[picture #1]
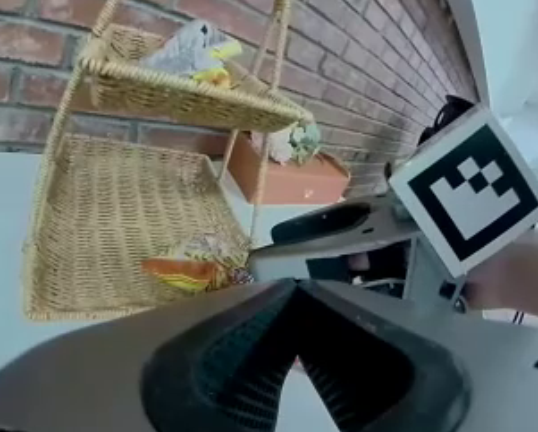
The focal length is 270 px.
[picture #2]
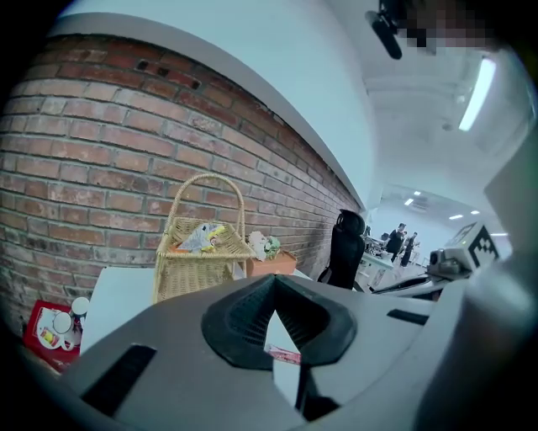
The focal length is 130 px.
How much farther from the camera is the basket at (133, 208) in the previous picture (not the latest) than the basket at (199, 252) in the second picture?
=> 14.5 cm
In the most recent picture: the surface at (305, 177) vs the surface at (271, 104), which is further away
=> the surface at (305, 177)
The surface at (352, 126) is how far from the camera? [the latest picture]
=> 77.3 cm
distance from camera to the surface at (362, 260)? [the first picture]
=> 16.5 cm
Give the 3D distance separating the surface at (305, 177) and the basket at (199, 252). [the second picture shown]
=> 72.2 cm
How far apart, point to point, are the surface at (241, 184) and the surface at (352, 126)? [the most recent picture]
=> 98.3 cm
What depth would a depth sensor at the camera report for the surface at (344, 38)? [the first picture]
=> 52.1 cm
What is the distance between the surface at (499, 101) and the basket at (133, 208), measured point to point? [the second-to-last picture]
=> 283.5 cm
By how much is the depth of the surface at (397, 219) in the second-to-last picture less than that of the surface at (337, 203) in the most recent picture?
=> 110.5 cm
